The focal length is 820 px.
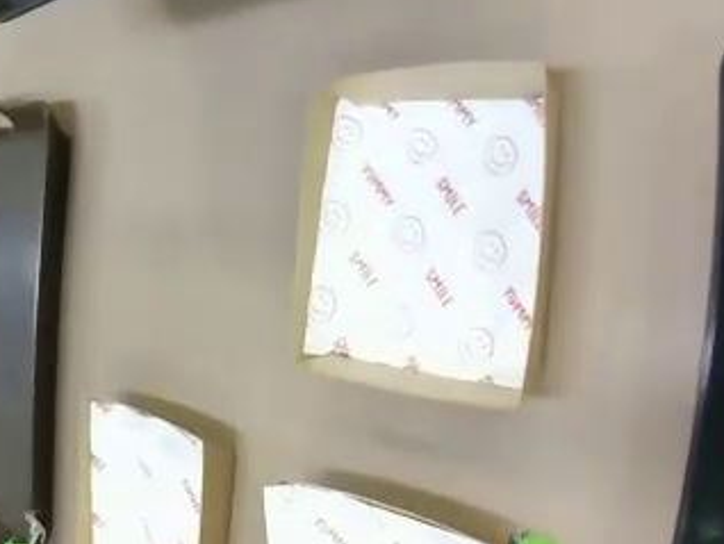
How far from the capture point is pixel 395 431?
410mm

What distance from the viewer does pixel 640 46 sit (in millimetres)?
336

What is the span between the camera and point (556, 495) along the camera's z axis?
35.2 centimetres

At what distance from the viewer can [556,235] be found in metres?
0.36

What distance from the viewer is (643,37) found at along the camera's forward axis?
335mm

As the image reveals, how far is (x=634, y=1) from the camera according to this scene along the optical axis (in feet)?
1.11

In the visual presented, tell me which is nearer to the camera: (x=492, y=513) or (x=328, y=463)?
(x=492, y=513)

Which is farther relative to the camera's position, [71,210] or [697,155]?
[71,210]

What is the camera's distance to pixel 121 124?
0.57 meters

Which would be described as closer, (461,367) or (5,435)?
(461,367)

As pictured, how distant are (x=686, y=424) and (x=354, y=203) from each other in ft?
0.65

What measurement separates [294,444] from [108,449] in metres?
0.15

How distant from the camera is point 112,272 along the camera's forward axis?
0.57 metres

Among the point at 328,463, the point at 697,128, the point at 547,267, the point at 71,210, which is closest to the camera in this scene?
the point at 697,128

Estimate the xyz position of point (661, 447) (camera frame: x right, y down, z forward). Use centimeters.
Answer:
(12.6, 7.0, 32.3)

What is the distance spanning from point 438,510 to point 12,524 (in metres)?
0.45

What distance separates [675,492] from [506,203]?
0.15 metres

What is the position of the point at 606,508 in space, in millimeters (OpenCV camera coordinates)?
(107, 100, 336)

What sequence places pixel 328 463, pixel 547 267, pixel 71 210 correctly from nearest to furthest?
pixel 547 267, pixel 328 463, pixel 71 210

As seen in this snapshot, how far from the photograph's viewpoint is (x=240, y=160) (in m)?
0.49

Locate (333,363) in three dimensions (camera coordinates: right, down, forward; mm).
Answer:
(-14, 46, 412)

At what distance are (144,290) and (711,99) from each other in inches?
15.03

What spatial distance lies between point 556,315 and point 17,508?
51.9 centimetres
